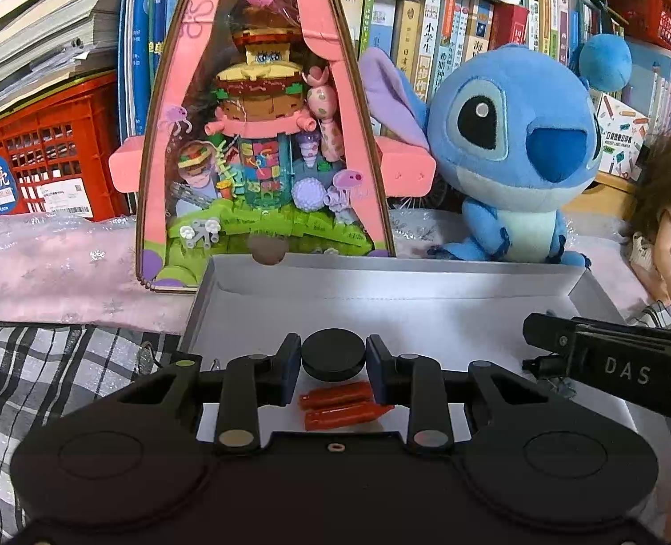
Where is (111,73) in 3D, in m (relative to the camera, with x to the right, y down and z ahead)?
(-0.185, -0.162, 0.189)

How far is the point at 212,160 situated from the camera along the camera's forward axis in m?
0.178

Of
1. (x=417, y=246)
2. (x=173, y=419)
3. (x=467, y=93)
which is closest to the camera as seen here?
(x=173, y=419)

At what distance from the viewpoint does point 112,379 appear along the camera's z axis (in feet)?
0.479

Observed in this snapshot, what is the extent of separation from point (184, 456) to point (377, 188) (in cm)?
15.7

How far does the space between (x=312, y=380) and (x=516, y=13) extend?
326 mm

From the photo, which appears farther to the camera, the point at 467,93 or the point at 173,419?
the point at 467,93

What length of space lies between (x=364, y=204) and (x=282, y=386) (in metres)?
0.120

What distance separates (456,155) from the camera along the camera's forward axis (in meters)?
0.195

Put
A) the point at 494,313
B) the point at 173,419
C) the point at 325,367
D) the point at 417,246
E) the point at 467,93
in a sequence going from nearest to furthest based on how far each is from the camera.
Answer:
1. the point at 173,419
2. the point at 325,367
3. the point at 467,93
4. the point at 494,313
5. the point at 417,246

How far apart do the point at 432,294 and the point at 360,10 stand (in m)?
0.239

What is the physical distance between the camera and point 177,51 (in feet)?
0.373

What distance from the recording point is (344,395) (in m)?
0.154

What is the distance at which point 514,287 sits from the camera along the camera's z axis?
0.224 meters

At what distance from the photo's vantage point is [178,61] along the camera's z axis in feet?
0.385

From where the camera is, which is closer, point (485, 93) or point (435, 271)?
point (485, 93)

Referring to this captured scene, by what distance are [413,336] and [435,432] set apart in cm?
13.5

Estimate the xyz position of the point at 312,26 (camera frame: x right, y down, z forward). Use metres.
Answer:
(-0.010, -0.106, 0.115)

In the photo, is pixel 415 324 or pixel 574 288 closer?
pixel 415 324

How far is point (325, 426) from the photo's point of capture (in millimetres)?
145

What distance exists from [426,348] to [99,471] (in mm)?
176

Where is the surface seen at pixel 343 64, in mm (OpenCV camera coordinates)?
(3, -93, 128)

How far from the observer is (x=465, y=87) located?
17.3cm
